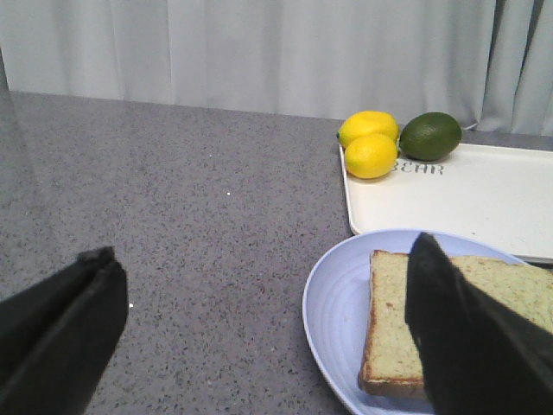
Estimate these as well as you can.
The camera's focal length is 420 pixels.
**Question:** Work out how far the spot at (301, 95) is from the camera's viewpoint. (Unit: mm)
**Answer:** Around 725 millimetres

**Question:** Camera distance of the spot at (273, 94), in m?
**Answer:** Around 0.725 metres

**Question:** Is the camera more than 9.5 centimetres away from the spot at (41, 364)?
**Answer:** No

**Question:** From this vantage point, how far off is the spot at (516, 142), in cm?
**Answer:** Around 70.3 centimetres

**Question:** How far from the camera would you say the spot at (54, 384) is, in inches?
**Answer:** Around 2.8 inches

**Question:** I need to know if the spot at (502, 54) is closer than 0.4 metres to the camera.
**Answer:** No

